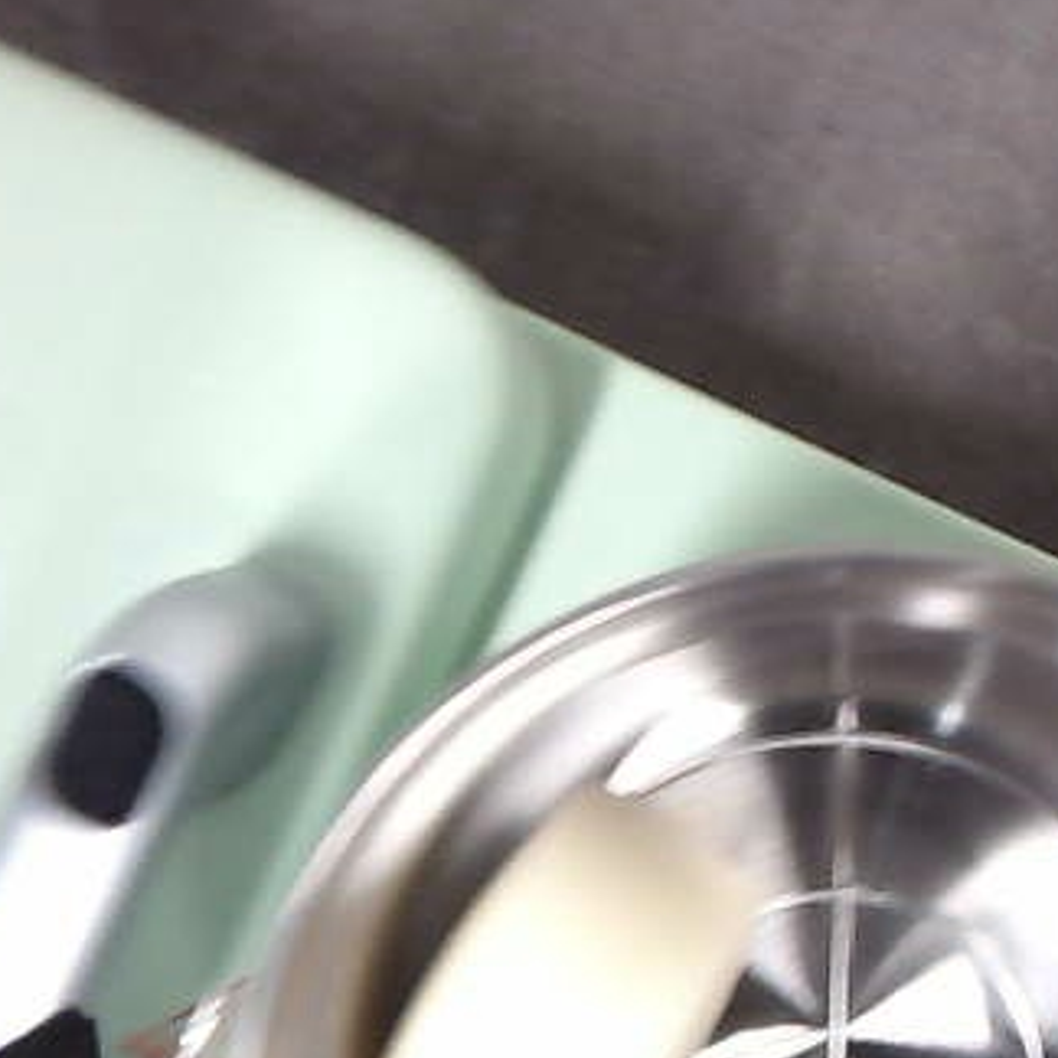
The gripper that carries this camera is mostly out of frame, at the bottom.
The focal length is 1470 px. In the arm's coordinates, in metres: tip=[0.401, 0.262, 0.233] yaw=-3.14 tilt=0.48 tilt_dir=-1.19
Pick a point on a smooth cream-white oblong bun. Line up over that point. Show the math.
Smooth cream-white oblong bun: pixel (556, 1017)
Going straight down, the gripper lands at: (711, 967)
Offset right in the picture ≈ -0.019 m
Offset up in the picture ≈ -0.007 m
Picture right, in the arm's axes = (cos(yaw), sin(yaw)) = (cos(-3.14), sin(-3.14)) = (-1.000, -0.002)
Picture up, in the arm's axes = (-sin(yaw), cos(yaw)) = (0.002, -1.000)
Move = offset right × picture right + offset up × picture up = -0.019 × (-1.000, -0.002) + (-0.007) × (0.002, -1.000) = (0.019, 0.007) m
New position = tip + move = (0.401, 0.262) + (0.019, 0.007) = (0.420, 0.269) m
Distance to move = √(0.019² + 0.007²) = 0.02025 m
Lined up already (within 0.02 m)? 0.02025 ≥ 0.02, so no
